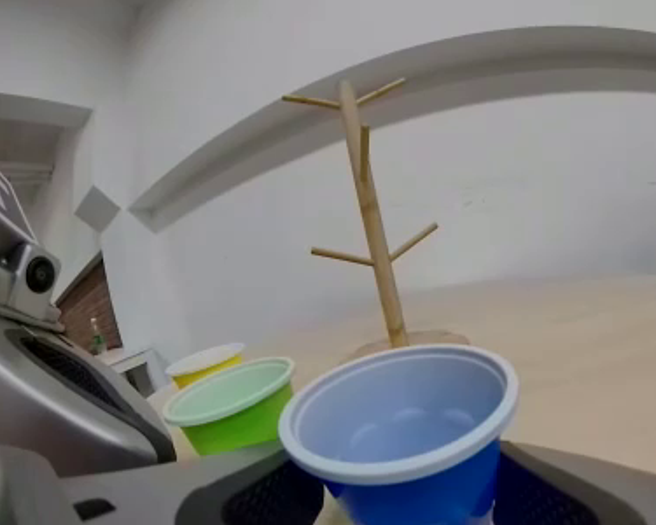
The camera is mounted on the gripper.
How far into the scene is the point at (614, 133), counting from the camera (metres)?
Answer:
0.493 metres.
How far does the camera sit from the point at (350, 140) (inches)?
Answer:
Roughly 11.4 inches from the viewpoint.
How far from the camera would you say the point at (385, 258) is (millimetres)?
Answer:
The camera is 285 millimetres from the point at (385, 258).
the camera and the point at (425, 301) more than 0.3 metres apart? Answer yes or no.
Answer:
Yes
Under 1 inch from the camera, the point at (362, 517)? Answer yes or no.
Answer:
No
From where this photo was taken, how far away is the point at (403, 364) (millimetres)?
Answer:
The depth is 102 millimetres.
